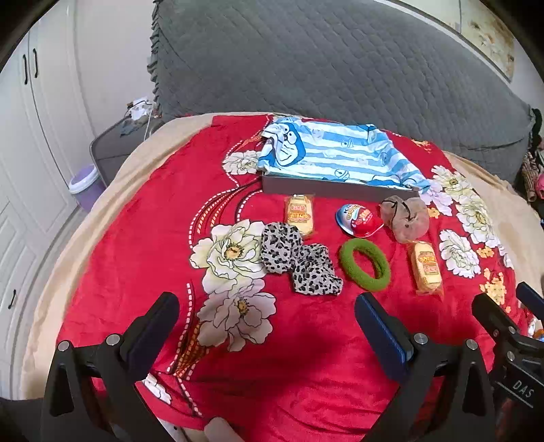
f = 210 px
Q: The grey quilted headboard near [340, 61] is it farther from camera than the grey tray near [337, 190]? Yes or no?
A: Yes
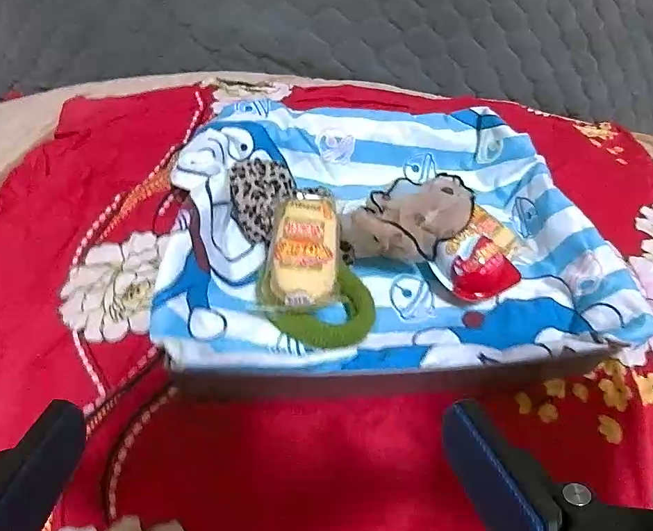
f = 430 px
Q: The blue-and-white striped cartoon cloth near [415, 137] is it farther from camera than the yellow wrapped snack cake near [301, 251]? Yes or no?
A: Yes
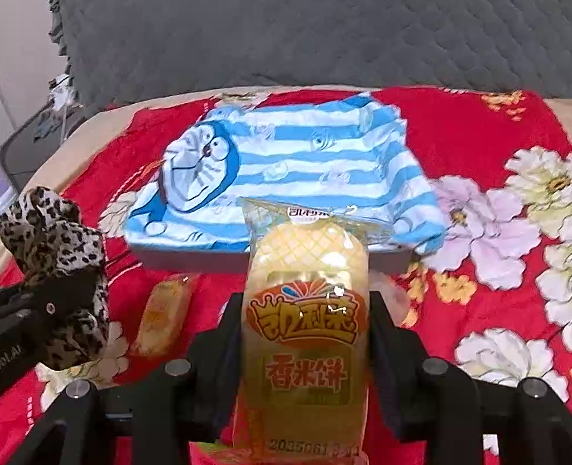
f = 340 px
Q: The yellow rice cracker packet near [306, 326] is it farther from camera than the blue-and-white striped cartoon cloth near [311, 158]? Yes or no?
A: No
